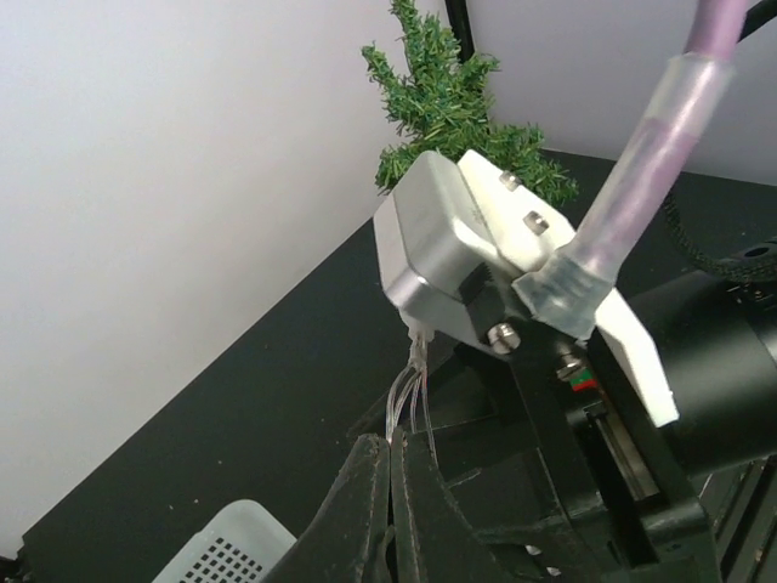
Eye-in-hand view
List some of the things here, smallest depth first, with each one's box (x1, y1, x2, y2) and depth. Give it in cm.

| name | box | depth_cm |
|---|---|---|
| green artificial plant | [362, 0, 577, 204] | 40.5 |
| white plastic basket | [153, 500, 296, 583] | 52.4 |

